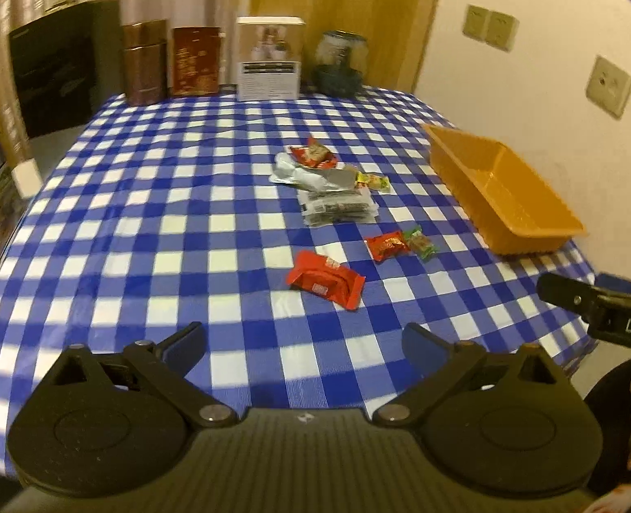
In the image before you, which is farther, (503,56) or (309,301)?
(503,56)

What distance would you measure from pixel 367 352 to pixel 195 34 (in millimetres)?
644

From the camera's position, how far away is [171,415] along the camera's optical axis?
55mm

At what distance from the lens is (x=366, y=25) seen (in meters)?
0.621

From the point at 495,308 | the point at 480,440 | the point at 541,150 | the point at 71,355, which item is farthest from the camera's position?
the point at 541,150

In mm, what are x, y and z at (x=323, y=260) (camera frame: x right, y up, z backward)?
(7, -3, -277)

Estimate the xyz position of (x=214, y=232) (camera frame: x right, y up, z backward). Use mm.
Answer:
(-107, 25, -309)

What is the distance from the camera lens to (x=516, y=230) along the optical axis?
0.284 metres

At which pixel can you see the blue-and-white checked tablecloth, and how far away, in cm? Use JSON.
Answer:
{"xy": [150, 221], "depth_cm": 30.3}

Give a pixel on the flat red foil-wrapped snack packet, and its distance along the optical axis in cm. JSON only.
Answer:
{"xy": [325, 279], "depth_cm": 26.5}

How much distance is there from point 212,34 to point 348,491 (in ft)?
2.274

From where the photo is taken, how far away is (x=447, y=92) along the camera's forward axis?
67.3 cm

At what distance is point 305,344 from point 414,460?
19.6 cm

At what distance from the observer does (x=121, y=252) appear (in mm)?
267

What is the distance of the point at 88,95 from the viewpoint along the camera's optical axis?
1.949ft

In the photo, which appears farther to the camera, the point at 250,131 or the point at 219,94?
the point at 219,94

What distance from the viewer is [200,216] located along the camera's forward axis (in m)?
0.322

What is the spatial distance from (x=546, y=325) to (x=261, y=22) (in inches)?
27.08

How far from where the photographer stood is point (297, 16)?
569 millimetres
